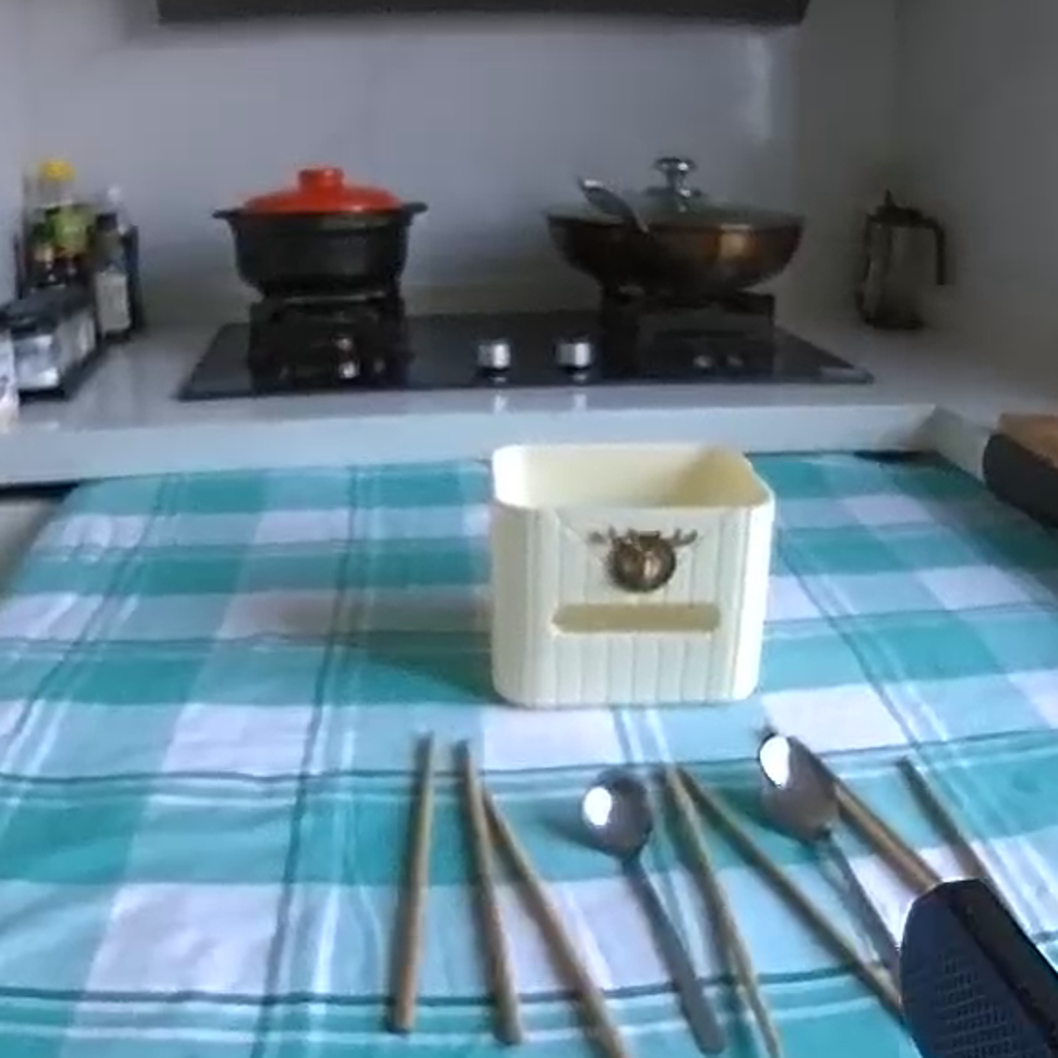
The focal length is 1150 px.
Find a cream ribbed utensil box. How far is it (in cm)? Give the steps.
Pixel: (626, 561)
Edge pixels: (492, 576), (768, 576)
Size in the image = 768 - 492 = 276 px
True size ~ 16.0 cm
Depth = focal length * true size / size in the image = 1150 * 16.0 / 276 = 66.7 cm
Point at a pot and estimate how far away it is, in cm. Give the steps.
Pixel: (328, 235)
Edge pixels: (233, 237), (410, 228)
Size in the image = sqrt((410 - 233)**2 + (237 - 228)**2) = 177 px
True size ~ 20.5 cm
Depth = focal length * true size / size in the image = 1150 * 20.5 / 177 = 133.2 cm
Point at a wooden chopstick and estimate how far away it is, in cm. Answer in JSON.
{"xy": [687, 827], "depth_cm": 54.9}
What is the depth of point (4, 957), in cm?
46.7
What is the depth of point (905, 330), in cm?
148.9
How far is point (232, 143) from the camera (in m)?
1.520
